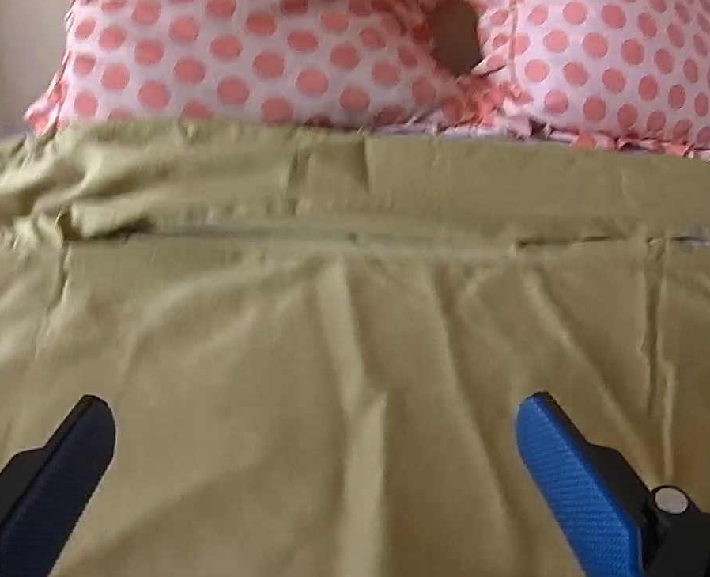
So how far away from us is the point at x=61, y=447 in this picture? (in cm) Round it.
Approx. 8 cm
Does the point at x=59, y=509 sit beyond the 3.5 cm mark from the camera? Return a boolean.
True
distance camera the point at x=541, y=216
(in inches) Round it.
Approx. 12 in
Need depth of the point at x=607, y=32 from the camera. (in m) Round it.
Approx. 0.41 m
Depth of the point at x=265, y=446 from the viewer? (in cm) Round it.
Approx. 17 cm
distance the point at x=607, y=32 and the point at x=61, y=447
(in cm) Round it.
Approx. 56 cm
